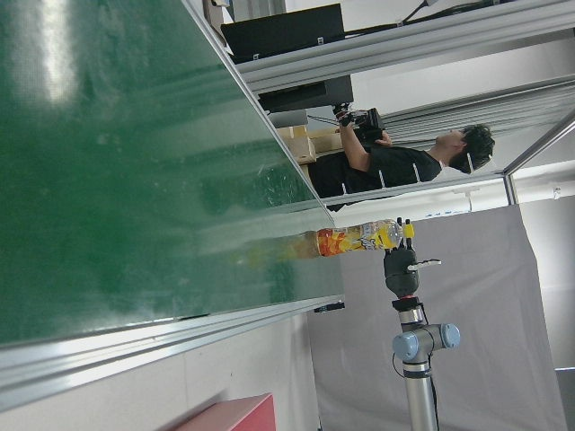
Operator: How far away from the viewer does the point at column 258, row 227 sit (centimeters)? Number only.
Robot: 44.5
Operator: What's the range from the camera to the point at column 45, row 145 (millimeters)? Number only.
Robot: 155
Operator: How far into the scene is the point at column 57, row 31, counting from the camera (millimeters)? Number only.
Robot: 172
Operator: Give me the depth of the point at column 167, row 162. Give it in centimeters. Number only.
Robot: 25.1
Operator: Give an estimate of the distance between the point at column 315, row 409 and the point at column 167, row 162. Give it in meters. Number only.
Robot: 1.619
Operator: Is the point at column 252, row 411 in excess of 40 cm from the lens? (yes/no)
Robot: Yes.
